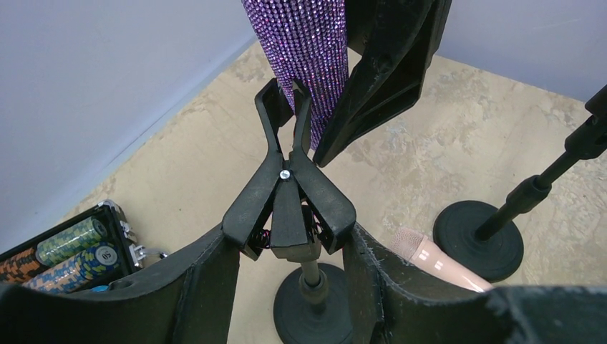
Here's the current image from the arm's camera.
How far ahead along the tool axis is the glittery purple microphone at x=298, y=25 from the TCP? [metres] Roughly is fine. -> About 0.04 metres
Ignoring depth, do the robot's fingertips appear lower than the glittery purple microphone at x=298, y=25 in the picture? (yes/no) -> Yes
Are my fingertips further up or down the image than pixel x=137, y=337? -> Up
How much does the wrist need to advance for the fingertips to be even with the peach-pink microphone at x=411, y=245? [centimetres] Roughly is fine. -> About 10 centimetres
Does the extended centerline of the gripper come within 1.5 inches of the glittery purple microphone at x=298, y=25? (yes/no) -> No
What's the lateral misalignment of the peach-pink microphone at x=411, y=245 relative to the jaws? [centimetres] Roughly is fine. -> Right 13 centimetres
